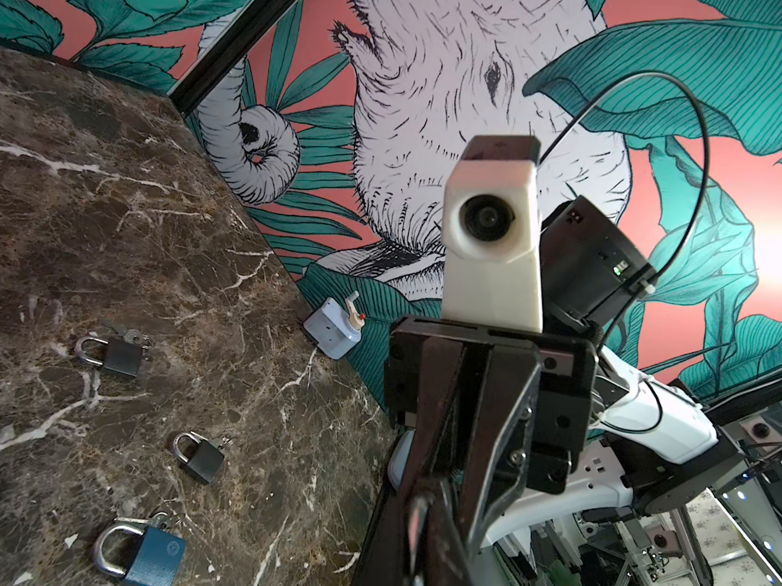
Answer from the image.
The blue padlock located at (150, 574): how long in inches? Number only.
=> 2.5
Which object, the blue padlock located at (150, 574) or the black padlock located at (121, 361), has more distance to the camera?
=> black padlock
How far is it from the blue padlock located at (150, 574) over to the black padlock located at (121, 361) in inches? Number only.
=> 6.8
